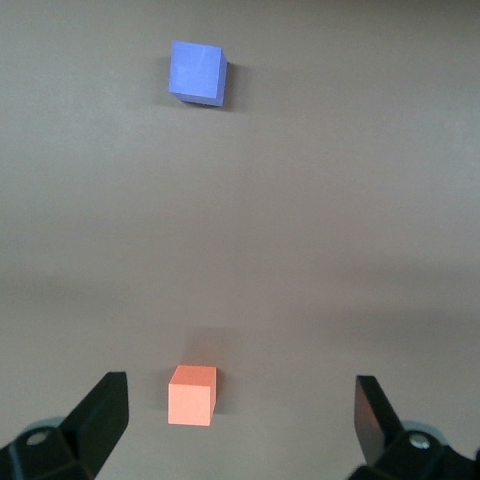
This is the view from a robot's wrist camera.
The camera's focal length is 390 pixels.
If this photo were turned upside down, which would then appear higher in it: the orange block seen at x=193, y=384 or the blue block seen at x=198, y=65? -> The orange block.
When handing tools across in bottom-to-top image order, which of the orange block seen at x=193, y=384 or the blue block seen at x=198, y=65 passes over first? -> The orange block.
